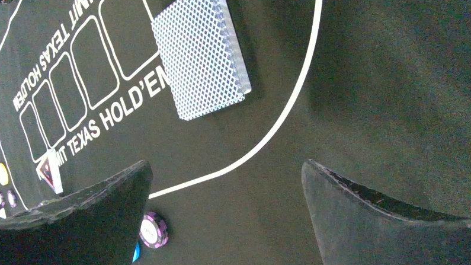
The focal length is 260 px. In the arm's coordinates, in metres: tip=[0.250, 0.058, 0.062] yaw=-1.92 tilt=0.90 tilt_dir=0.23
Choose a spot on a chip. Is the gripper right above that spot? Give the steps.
Chip: at (153, 236)
Spot straight below the gripper: (268, 147)
Gap right in the image ~ -0.129 m
Gap up in the image ~ -0.112 m
Image right, in the arm's axes = (cos(yaw), sin(yaw)) = (cos(-1.92), sin(-1.92)) = (-0.342, -0.940)
Image up, in the arm's axes = (-sin(yaw), cos(yaw)) = (0.940, -0.342)
Move = gap right * image right + gap up * image up = -0.129 * (-0.342, -0.940) + (-0.112) * (0.940, -0.342) = (-0.061, 0.160) m
Goal = tip + move = (0.250, 0.058) + (-0.061, 0.160) = (0.189, 0.218) m
Length of the move = sqrt((-0.061)**2 + 0.160**2) = 0.171 m
Lined up (within 0.02 m)? 0.171 >= 0.02, so no
